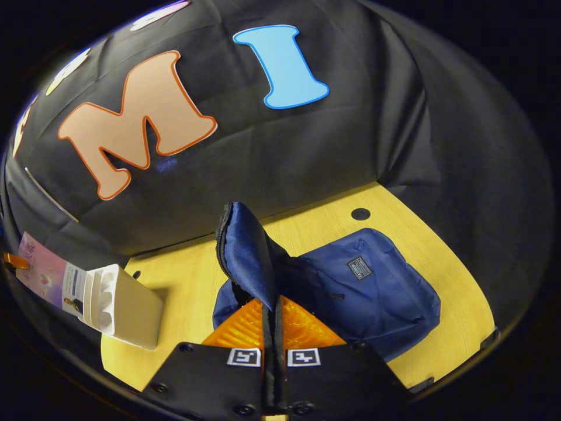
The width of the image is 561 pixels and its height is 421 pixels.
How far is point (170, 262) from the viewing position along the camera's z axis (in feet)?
1.548

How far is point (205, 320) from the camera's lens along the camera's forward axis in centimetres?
31.4

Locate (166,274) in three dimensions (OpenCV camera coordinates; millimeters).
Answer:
(-330, 208, 438)

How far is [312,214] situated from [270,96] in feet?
1.144

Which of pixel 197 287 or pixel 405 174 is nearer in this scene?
pixel 197 287

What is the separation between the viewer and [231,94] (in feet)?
0.927

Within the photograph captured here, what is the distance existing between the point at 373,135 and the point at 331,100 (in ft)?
0.551

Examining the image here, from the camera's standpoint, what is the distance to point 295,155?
1.339 feet

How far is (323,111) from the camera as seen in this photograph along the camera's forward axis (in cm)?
35.3

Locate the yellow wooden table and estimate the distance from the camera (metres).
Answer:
[181, 280], 0.412 metres

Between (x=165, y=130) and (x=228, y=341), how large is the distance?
15.04 inches

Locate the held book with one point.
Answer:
[50, 272]

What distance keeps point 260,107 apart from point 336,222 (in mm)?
351

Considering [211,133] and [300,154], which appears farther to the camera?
[300,154]

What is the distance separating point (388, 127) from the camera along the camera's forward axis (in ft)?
1.334

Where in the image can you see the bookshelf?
(129, 310)

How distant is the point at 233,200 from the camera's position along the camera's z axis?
43.9 centimetres

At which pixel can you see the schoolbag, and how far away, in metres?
(369, 287), 0.258 metres

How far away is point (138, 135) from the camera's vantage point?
0.859 ft

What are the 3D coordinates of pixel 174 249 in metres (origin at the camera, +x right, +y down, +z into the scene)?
(-0.332, 0.139, 0.506)
